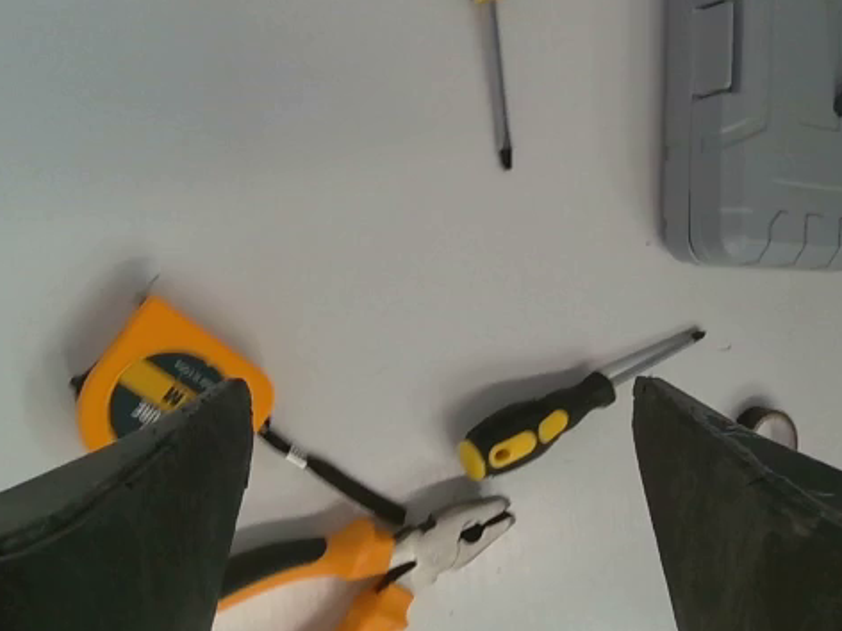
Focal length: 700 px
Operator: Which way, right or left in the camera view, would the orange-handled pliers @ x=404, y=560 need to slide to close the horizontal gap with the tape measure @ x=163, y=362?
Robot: left
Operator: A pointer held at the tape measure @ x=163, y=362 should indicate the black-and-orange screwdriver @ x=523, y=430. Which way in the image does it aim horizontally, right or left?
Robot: right
